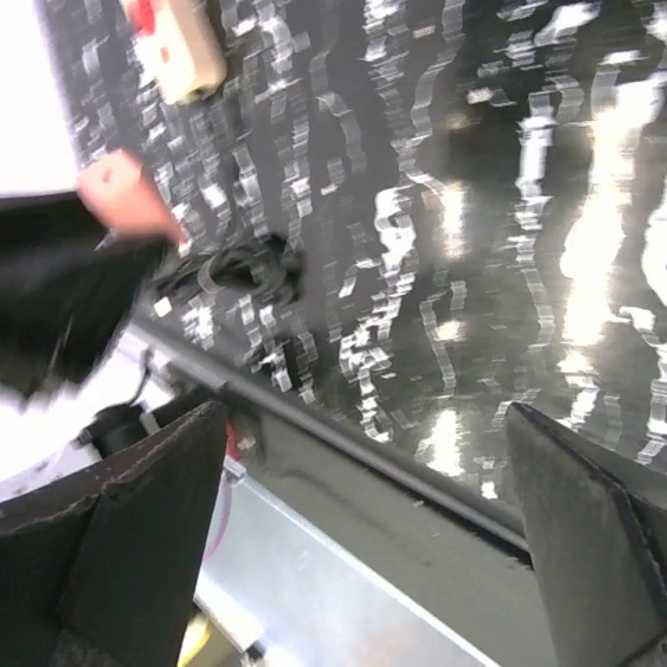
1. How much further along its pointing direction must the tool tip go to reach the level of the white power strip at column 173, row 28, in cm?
approx. 35.4 cm
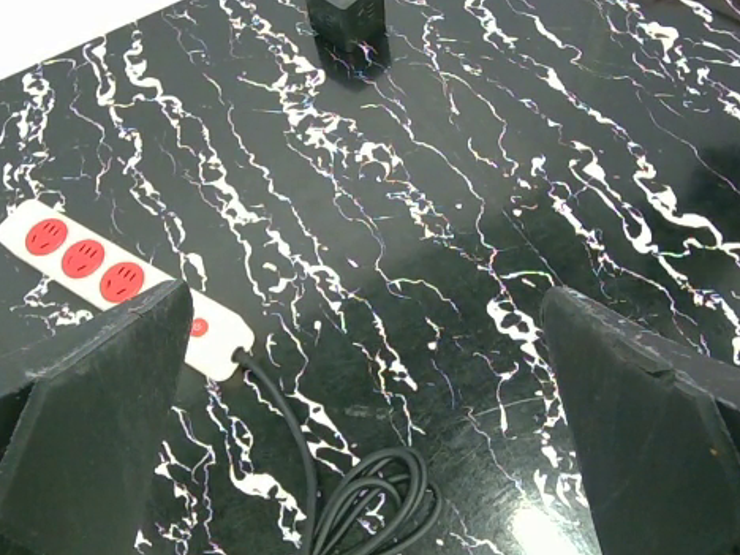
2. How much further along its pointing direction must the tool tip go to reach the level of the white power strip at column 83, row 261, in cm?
approx. 21.5 cm
